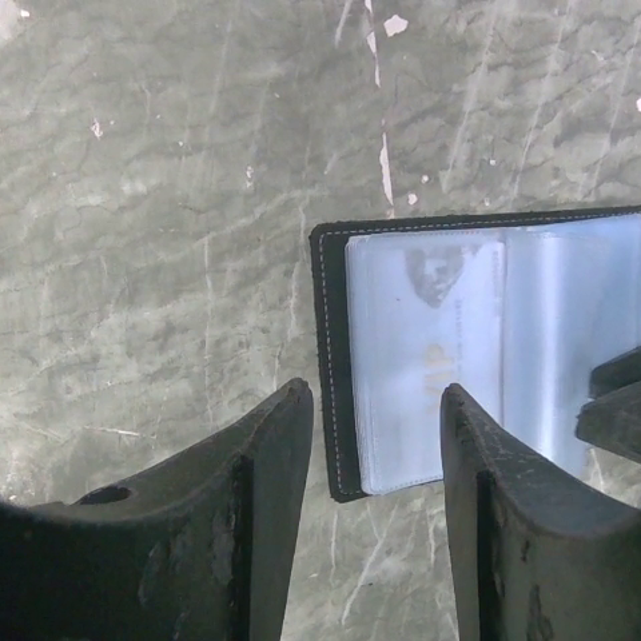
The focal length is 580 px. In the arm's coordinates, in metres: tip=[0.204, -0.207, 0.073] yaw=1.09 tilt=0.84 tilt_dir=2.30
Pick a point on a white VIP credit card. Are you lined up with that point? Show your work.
White VIP credit card: at (426, 277)
Where the gripper would land if it went straight down: (320, 354)
Error right in the picture: about 0.038 m
Error up in the picture: about 0.027 m
Picture right, in the arm's axes = (cos(yaw), sin(yaw)) = (cos(1.09), sin(1.09)) = (0.462, 0.887)
Picture up, in the arm's axes = (-sin(yaw), cos(yaw)) = (-0.887, 0.462)
Move = error right * picture right + error up * picture up = 0.038 * (0.462, 0.887) + 0.027 * (-0.887, 0.462) = (-0.006, 0.046) m
Target = tip + move = (0.204, -0.207) + (-0.006, 0.046) = (0.198, -0.161) m
Length of the move = sqrt((-0.006)^2 + 0.046^2) = 0.046 m
Lined up (within 0.02 m)? 0.046 >= 0.02, so no
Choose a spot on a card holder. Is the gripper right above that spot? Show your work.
Card holder: at (493, 301)
Where the gripper would land if it went straight down: (320, 354)
Error right in the picture: about 0.066 m
Error up in the picture: about 0.018 m
Picture right, in the arm's axes = (cos(yaw), sin(yaw)) = (cos(1.09), sin(1.09)) = (0.462, 0.887)
Picture up, in the arm's axes = (-sin(yaw), cos(yaw)) = (-0.887, 0.462)
Move = error right * picture right + error up * picture up = 0.066 * (0.462, 0.887) + 0.018 * (-0.887, 0.462) = (0.015, 0.067) m
Target = tip + move = (0.204, -0.207) + (0.015, 0.067) = (0.219, -0.140) m
Length of the move = sqrt(0.015^2 + 0.067^2) = 0.069 m
Lined up (within 0.02 m)? 0.069 >= 0.02, so no
